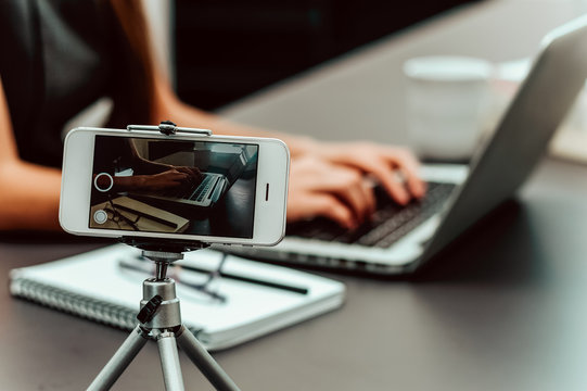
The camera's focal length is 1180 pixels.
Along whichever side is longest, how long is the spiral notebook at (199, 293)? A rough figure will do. 231 millimeters
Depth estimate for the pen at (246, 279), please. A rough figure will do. 839 millimeters
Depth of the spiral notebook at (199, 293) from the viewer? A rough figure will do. 814 millimeters
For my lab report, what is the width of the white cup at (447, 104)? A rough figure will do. 95 millimeters
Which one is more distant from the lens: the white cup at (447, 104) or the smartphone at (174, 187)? The white cup
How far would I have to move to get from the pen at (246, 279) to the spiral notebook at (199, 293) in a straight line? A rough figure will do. 41 millimeters
